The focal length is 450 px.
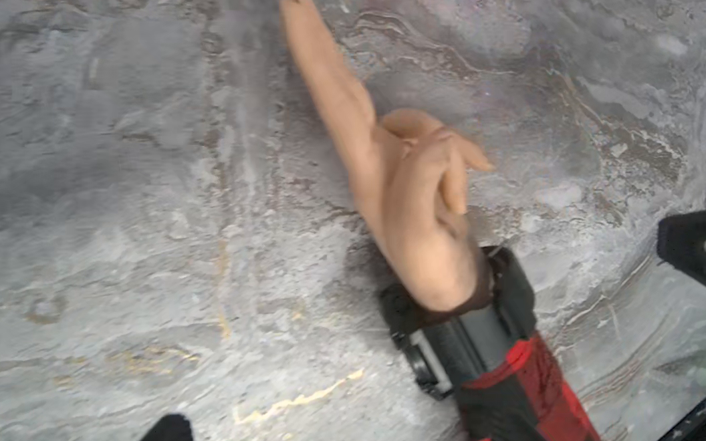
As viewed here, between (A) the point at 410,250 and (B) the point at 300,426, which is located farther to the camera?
(B) the point at 300,426

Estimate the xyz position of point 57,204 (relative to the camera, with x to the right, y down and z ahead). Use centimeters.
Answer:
(-13.0, -0.7, 19.5)

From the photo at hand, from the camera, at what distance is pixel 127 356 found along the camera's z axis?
0.679 ft

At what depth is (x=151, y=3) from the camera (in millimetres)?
205

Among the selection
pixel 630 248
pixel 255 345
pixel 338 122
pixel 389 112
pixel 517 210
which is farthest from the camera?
pixel 630 248

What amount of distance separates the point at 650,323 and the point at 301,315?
0.26m

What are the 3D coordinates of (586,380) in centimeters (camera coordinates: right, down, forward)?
(15.4, 9.8, 30.7)

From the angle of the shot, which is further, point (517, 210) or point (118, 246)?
point (517, 210)

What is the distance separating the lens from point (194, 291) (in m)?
0.22

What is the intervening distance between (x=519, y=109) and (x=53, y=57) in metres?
0.26

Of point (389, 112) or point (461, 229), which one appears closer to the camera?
point (461, 229)

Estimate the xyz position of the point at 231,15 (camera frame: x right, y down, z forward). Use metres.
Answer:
(-0.061, -0.097, 0.218)

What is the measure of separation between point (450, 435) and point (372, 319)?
0.271ft

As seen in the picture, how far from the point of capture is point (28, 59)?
7.41 inches

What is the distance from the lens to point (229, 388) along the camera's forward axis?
0.735ft

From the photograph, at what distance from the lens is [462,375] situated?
220 mm

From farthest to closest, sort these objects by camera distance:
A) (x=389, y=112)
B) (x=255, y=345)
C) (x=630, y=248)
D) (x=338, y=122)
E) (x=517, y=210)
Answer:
(x=630, y=248) > (x=517, y=210) > (x=389, y=112) > (x=255, y=345) > (x=338, y=122)

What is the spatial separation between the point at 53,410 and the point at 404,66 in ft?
0.76

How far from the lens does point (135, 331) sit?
0.21 m

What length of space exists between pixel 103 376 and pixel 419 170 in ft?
0.54

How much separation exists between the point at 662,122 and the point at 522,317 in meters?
0.21

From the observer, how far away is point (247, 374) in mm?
227

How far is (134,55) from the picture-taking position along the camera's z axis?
203mm
